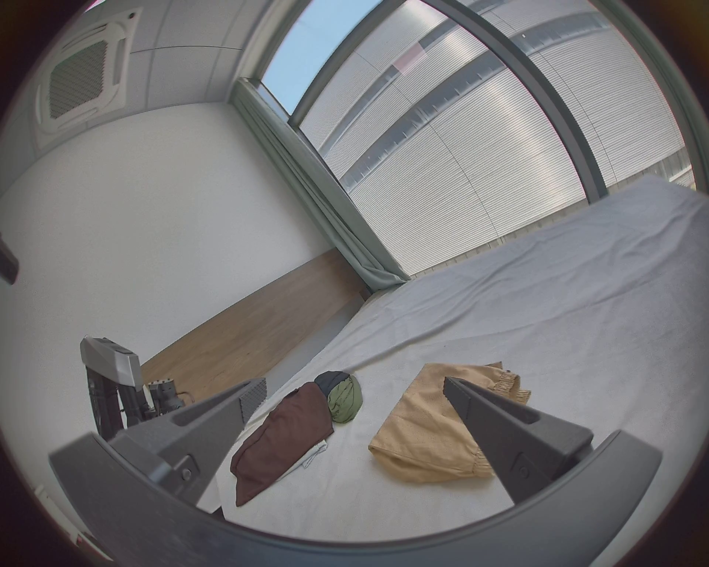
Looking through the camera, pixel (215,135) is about 1163 millimeters away.
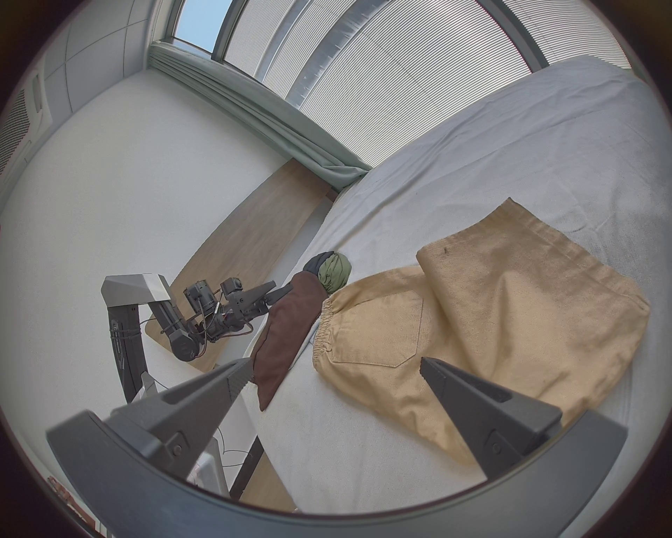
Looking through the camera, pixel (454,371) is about 67 millimeters away.
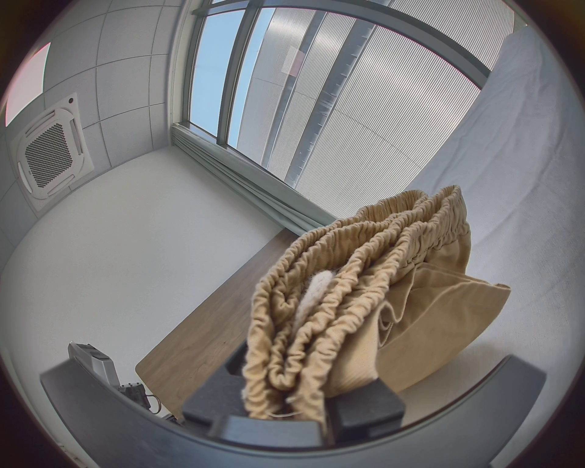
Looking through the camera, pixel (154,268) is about 833 millimeters away.
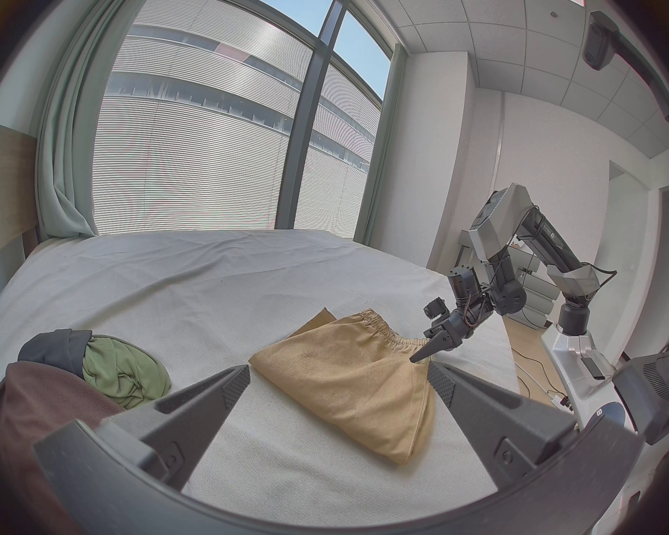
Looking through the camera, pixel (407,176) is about 1888 millimeters away.
